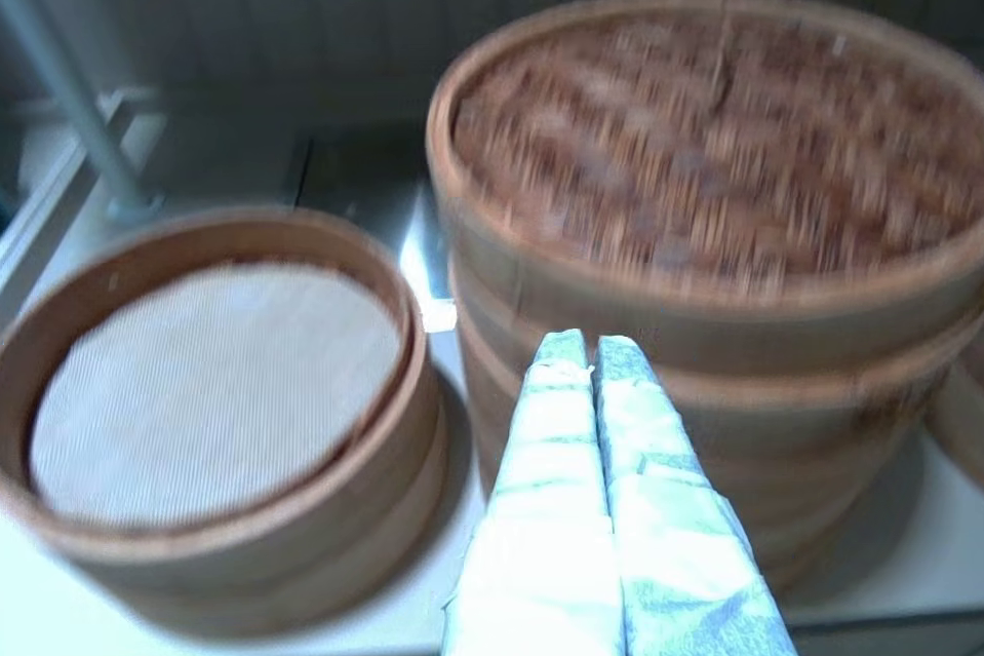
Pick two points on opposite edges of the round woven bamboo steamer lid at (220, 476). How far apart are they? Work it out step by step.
Real size ~ 30.3 cm
Edge pixels: (159, 228), (260, 633)
Apparent size = sqrt((260 - 159)**2 + (633 - 228)**2) = 417 px
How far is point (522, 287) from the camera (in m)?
0.269
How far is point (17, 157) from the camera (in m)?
0.772
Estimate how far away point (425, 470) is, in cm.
45.1
